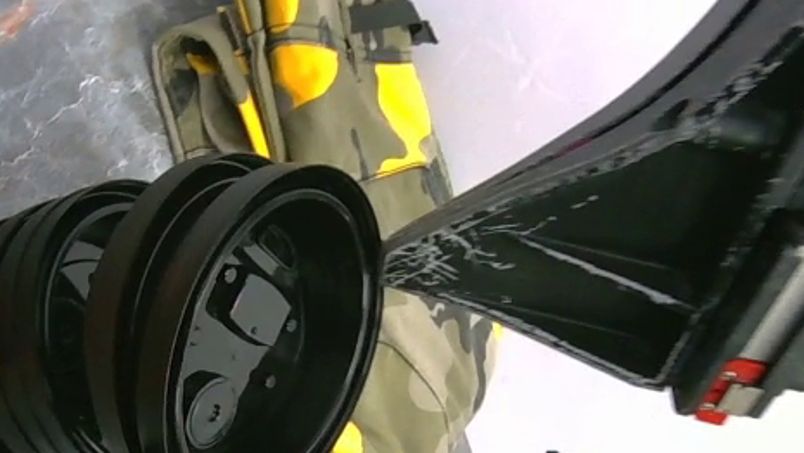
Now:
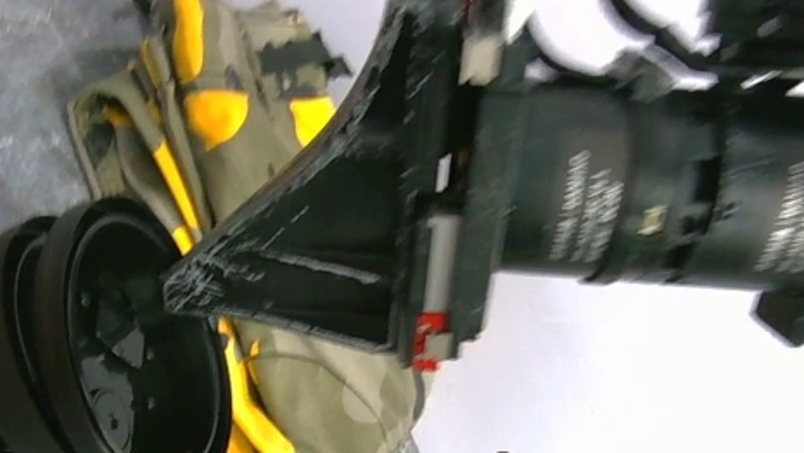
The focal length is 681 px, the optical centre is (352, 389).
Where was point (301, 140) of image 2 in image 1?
[383, 107]
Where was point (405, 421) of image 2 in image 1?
[466, 411]
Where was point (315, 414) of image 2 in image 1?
[381, 398]
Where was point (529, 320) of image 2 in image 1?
hidden
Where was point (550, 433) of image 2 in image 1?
[606, 434]
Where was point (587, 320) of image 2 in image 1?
hidden
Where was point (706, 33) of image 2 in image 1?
out of view
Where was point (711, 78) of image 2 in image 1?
out of view
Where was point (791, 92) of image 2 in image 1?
out of view
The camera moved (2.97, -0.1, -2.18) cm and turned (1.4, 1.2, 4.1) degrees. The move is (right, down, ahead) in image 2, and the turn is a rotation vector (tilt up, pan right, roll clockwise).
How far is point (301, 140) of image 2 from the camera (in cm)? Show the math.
In image 1: (383, 107)
Lens distortion: small
Corrected for the turn = (383, 107) rotated by (-1.4, -1.2, -4.1) degrees = (349, 125)
Shift in x = 349 − 301 = 48 px
Pixels from centre = 349 − 352 = -3 px
Depth = (focal length × move right − pixels from centre × move ahead) ÷ shift = (681 × 2.97 − (-3) × (-2.18)) ÷ 48 = (2022.57 − 6.54) ÷ 48 = 2016.03 ÷ 48 = 42.0 cm
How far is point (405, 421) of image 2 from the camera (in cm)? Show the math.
In image 1: (466, 411)
Lens distortion: small
Corrected for the turn = (466, 411) rotated by (-1.4, -1.2, -4.1) degrees = (453, 420)
Shift in x = 453 − 405 = 48 px
Pixels from centre = 453 − 352 = 101 px
Depth = (focal length × move right − pixels from centre × move ahead) ÷ shift = (681 × 2.97 − 101 × (-2.18)) ÷ 48 = (2022.57 − (-220.18)) ÷ 48 = 2242.75 ÷ 48 = 46.7 cm
